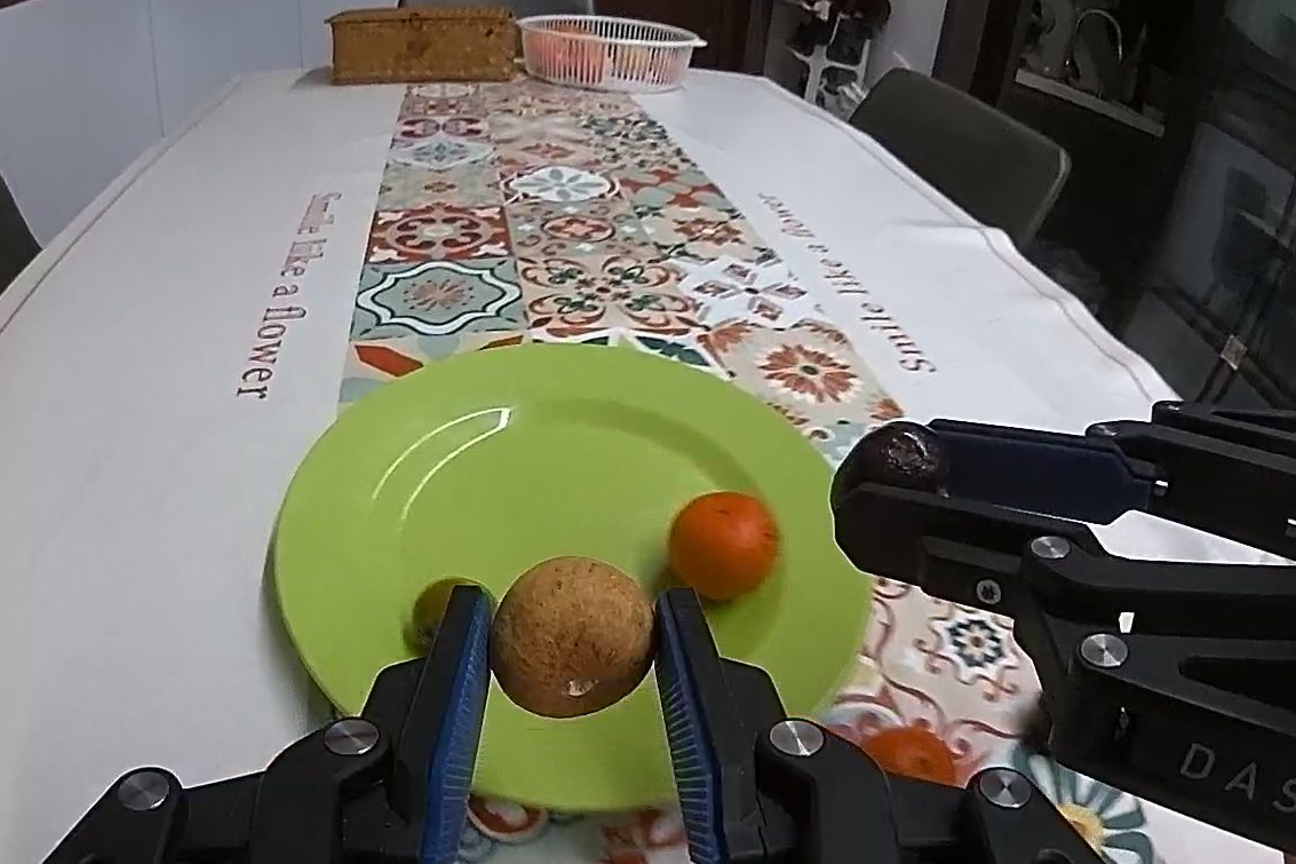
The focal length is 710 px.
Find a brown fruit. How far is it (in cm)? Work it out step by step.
Position in the image: (570, 633)
Opposite edges: (492, 637), (651, 637)
Apparent span = 651 - 492 = 159 px
Actual span ≈ 2.6 cm
Distance from the camera = focal length · actual span / apparent span = 710 · 2.6 / 159 = 11.6 cm
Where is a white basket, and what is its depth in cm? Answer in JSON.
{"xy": [564, 49], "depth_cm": 85.3}
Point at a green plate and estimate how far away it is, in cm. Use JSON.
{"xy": [487, 462], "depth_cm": 29.3}
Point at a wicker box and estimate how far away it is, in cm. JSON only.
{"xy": [386, 45], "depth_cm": 83.0}
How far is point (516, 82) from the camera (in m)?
0.872
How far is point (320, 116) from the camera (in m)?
0.731
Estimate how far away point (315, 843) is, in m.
0.061
